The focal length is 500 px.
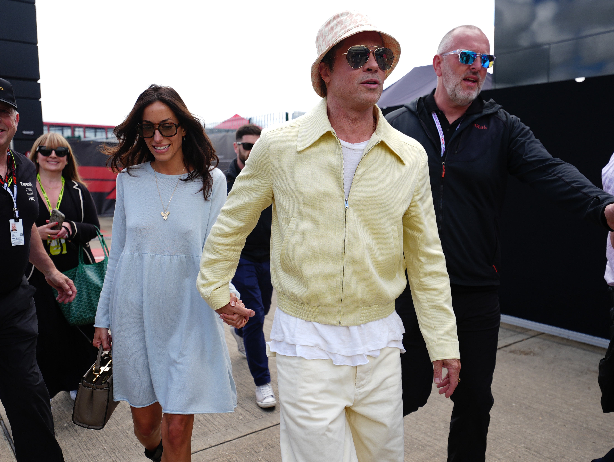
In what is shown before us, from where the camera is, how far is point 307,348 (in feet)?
5.81

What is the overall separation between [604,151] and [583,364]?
2006 millimetres

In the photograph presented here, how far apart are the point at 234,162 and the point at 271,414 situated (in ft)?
7.00

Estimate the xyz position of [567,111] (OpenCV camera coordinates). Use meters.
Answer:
(2.60, -1.19, 5.04)

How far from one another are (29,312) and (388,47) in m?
2.35

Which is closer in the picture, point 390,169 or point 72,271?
point 390,169

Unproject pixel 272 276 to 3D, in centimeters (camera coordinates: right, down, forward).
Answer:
(-13, 17, 194)

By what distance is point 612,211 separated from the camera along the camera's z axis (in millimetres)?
2026

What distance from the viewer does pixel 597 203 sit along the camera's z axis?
7.13ft

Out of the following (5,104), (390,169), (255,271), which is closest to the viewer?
(390,169)

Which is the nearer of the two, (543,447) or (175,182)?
(175,182)

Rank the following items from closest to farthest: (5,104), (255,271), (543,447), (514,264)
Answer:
1. (5,104)
2. (543,447)
3. (255,271)
4. (514,264)

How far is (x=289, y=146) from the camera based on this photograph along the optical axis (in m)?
1.83

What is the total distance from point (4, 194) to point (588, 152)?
194 inches

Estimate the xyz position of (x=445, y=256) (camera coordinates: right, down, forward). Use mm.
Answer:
(699, 130, 2548)

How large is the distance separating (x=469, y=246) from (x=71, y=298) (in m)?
2.50

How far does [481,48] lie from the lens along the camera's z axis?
2.63 metres

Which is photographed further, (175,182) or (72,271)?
(72,271)

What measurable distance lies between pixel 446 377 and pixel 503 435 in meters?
1.70

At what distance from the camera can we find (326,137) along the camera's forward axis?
1841mm

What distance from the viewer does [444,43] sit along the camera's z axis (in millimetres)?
2751

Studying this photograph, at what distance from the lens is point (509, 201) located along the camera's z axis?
5598 mm

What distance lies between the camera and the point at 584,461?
3083 mm
